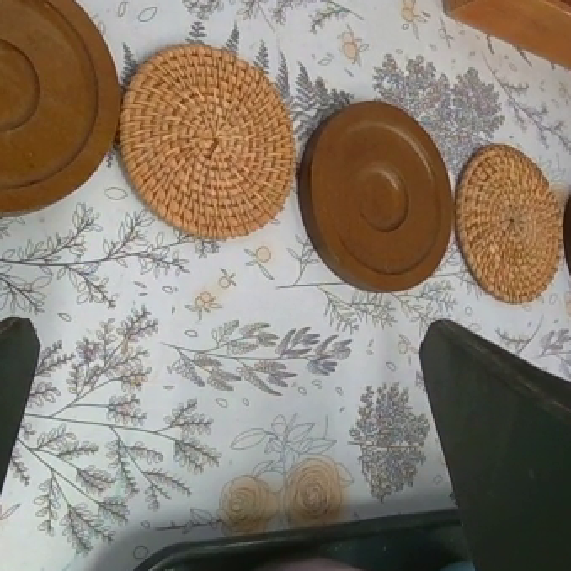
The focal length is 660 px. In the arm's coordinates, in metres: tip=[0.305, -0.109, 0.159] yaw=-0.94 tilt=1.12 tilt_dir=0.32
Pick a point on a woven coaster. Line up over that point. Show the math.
Woven coaster: pixel (208, 145)
Going straight down, the gripper lands at: (44, 339)
Error right in the image ≈ 0.073 m
Error up in the image ≈ 0.094 m
Image right, in the arm's axes = (cos(yaw), sin(yaw)) = (cos(-0.94), sin(-0.94)) = (0.590, -0.808)
Image up, in the arm's axes = (-sin(yaw), cos(yaw)) = (0.808, 0.590)
Move = error right × image right + error up × image up = 0.073 × (0.590, -0.808) + 0.094 × (0.808, 0.590) = (0.119, -0.004) m
New position = tip + move = (0.305, -0.109) + (0.119, -0.004) = (0.424, -0.113) m
Distance to move = √(0.119² + (-0.004)²) = 0.119 m
Already lined up (within 0.02 m)? 0.119 ≥ 0.02, so no
